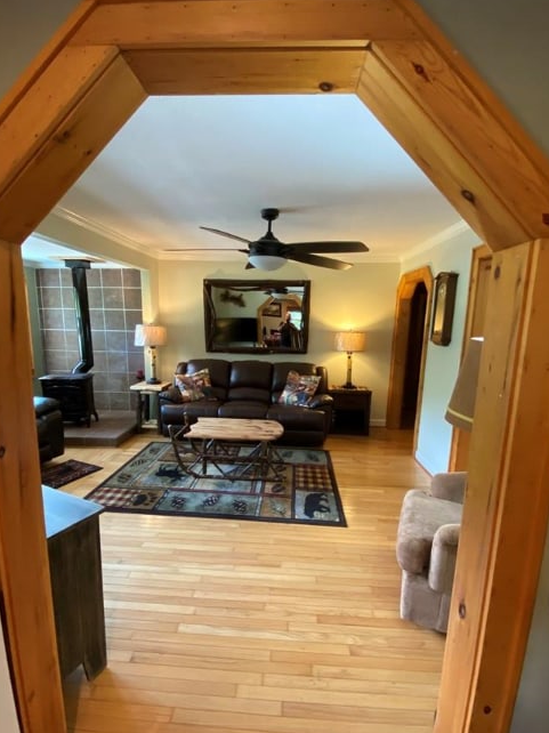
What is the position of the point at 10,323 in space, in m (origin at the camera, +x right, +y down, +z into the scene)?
(-0.72, -0.11, 1.00)

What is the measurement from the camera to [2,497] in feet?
3.18

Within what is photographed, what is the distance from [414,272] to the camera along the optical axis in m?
4.64

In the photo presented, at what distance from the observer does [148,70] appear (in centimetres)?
88

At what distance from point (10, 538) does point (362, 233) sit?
4.04 m

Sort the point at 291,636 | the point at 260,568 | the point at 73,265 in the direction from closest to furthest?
the point at 291,636
the point at 260,568
the point at 73,265

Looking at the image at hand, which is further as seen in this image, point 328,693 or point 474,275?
point 474,275

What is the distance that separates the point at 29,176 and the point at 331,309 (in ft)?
15.8

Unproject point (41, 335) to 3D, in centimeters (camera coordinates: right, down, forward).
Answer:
(-369, -48, 580)

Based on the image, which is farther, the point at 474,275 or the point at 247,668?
the point at 474,275

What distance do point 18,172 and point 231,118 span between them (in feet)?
3.99

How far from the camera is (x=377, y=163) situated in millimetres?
2266

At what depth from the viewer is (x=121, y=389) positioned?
229 inches

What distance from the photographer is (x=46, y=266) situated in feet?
18.6

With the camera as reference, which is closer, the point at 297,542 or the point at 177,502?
the point at 297,542

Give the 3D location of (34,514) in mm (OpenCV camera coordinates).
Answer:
(-727, 450, 1092)

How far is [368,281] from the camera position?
5377mm

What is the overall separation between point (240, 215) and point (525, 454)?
319 cm

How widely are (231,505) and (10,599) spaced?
219cm

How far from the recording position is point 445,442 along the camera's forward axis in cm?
353

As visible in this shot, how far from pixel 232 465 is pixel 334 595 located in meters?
2.03

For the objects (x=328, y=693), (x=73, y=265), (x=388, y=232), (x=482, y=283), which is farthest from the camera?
(x=73, y=265)

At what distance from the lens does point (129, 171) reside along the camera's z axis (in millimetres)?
2418
